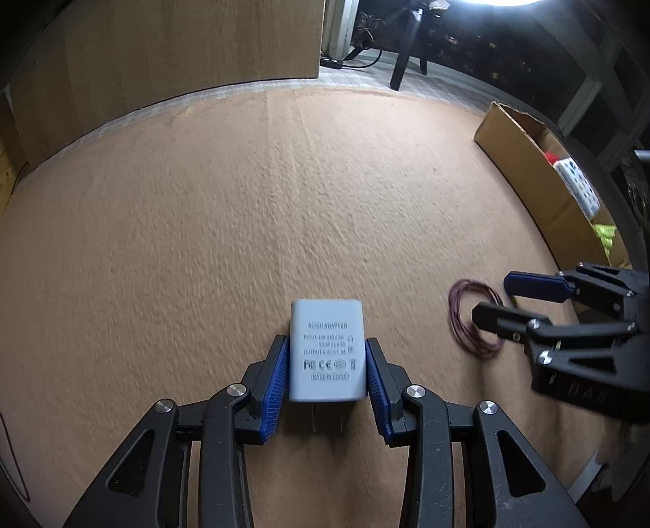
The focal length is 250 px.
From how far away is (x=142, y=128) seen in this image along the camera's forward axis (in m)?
0.20

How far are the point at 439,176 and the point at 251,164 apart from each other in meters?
0.16

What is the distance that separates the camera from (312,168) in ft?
0.59

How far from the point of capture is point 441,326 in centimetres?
14.1

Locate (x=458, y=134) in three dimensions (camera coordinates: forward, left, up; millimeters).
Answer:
(245, -166, 180)

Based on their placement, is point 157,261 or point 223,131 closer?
point 157,261

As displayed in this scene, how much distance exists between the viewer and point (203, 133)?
19.2cm

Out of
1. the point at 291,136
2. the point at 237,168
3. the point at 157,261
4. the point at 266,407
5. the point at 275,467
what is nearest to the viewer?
the point at 266,407

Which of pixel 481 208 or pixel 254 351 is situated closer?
pixel 254 351

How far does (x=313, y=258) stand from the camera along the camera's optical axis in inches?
5.90

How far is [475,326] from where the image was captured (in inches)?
5.60

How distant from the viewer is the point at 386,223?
0.548 ft

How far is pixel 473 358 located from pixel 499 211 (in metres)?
0.15

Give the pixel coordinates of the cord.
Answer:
(466, 320)

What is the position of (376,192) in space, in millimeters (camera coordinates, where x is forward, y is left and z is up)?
(178, -38, 64)

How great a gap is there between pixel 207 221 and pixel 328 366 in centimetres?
12.3

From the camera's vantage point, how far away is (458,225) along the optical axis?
0.18m

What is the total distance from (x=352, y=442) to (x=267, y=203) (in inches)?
6.17
